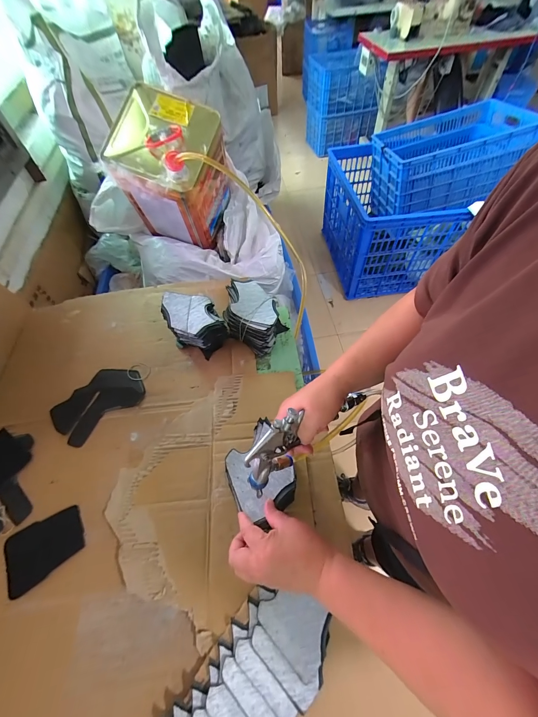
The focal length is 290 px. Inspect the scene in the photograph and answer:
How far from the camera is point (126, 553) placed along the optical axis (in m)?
0.47

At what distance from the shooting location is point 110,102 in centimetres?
88.7

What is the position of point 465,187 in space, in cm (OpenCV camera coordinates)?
(98.6, -86.1, 145.5)

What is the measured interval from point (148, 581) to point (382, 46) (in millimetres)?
2975

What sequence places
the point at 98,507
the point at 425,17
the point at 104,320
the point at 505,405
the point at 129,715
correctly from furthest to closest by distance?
1. the point at 425,17
2. the point at 104,320
3. the point at 98,507
4. the point at 129,715
5. the point at 505,405

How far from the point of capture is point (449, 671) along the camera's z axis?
252 millimetres

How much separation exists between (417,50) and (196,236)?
2.00 m

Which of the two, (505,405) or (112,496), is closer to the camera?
(505,405)

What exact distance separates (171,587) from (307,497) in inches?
10.13

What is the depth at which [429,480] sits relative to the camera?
235 mm

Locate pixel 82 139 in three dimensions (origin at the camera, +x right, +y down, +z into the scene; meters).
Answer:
(-0.581, -0.683, 0.902)

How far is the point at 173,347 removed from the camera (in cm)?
69.8

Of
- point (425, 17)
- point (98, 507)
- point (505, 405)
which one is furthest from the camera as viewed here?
point (425, 17)

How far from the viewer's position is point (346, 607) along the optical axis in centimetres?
30.9

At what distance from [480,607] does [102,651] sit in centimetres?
53.1

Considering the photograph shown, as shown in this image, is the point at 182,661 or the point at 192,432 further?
the point at 192,432

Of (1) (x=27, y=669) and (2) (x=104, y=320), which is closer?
(1) (x=27, y=669)

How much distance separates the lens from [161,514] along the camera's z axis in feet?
1.66

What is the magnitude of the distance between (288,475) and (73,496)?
1.343ft

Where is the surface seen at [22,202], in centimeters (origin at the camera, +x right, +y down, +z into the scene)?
(-76.5, -48.4, 89.8)

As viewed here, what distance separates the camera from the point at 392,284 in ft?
5.51

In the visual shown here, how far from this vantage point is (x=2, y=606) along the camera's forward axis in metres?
0.46

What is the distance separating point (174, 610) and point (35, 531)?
0.873 ft
